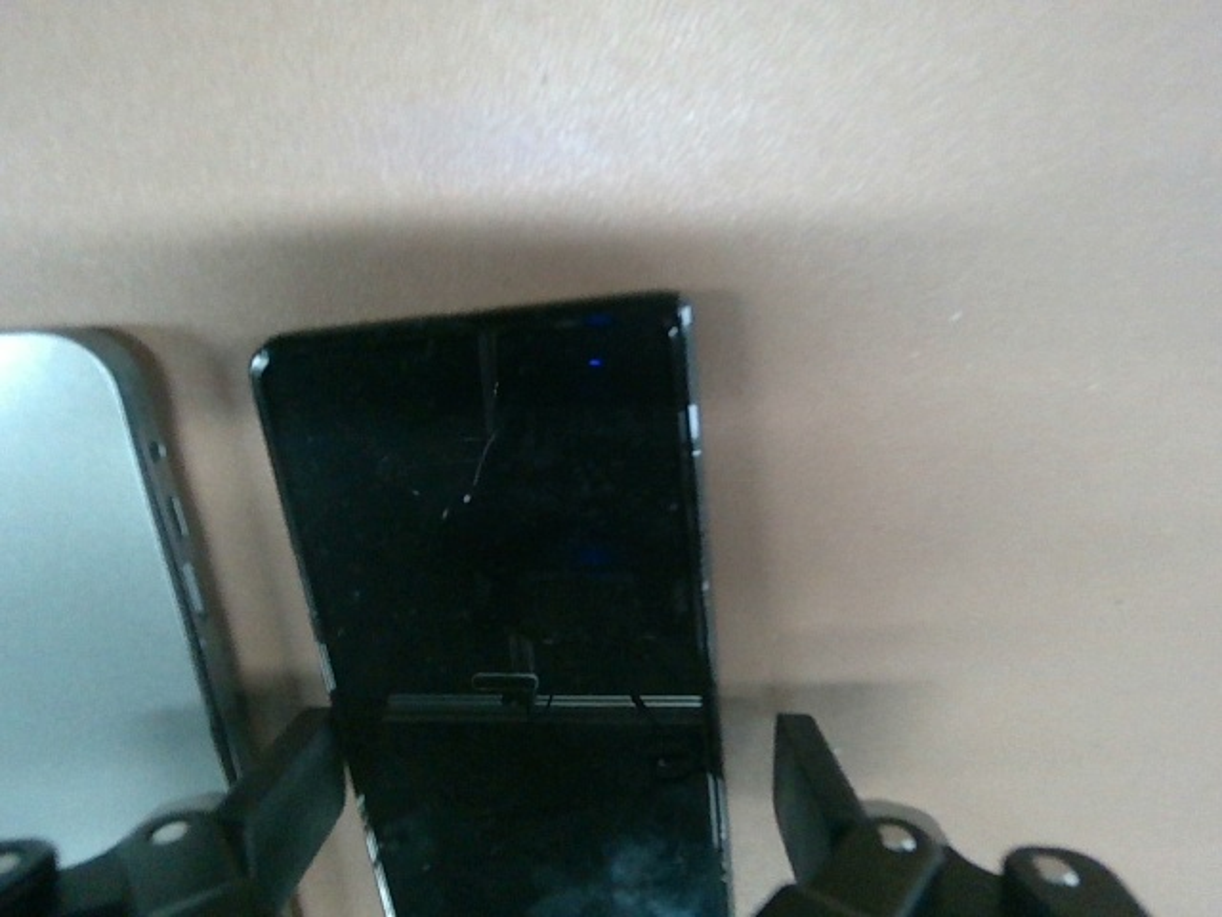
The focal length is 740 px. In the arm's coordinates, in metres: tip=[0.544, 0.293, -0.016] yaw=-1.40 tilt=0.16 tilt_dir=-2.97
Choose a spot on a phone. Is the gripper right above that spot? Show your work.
Phone: at (501, 575)
Spot straight below the gripper: (567, 730)
Error right in the picture ≈ -0.009 m
Error up in the picture ≈ 0.050 m
Picture right, in the arm's axes = (cos(yaw), sin(yaw)) = (cos(-1.40), sin(-1.40)) = (0.170, -0.985)
Picture up, in the arm's axes = (-sin(yaw), cos(yaw)) = (0.985, 0.170)
Move = error right * picture right + error up * picture up = -0.009 * (0.170, -0.985) + 0.050 * (0.985, 0.170) = (0.048, 0.017) m
Target = tip + move = (0.544, 0.293) + (0.048, 0.017) = (0.592, 0.310) m
Length of the move = sqrt(0.048^2 + 0.017^2) = 0.051 m
Lined up (within 0.02 m)? 0.051 >= 0.02, so no
